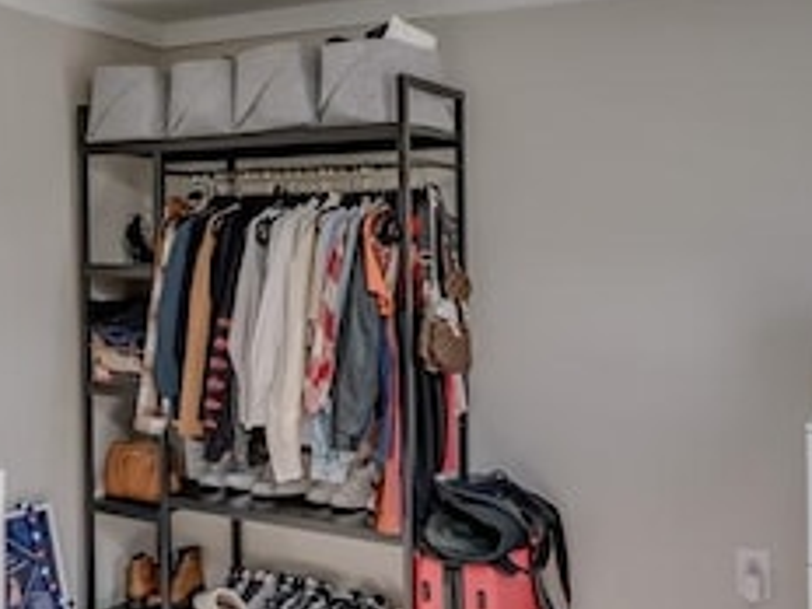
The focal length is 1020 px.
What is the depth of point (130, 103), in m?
3.420
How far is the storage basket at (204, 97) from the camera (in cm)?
329.1
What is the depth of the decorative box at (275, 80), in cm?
313.7
